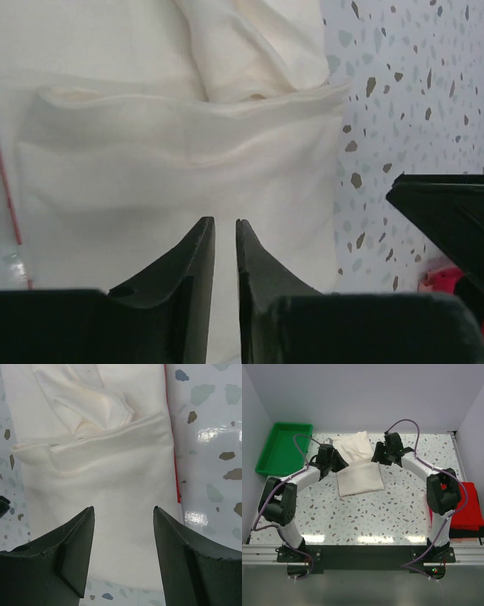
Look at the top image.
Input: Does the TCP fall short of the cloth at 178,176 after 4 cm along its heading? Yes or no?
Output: yes
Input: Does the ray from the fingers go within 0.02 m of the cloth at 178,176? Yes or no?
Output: no
